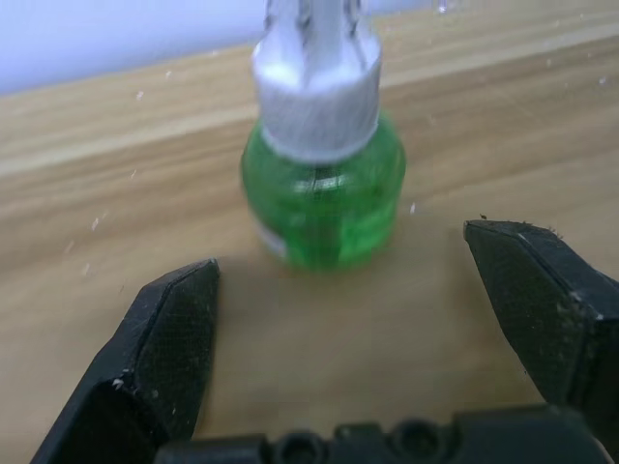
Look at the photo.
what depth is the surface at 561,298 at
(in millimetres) roughly 64 mm
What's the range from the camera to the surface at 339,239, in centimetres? roughly 9.3 cm
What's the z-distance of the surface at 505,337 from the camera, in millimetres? roughly 82 mm
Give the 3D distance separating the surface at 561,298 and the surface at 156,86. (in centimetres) roughly 16.9 cm
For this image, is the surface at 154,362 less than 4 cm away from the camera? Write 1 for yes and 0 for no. 0
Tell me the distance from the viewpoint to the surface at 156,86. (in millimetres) roughly 166 mm
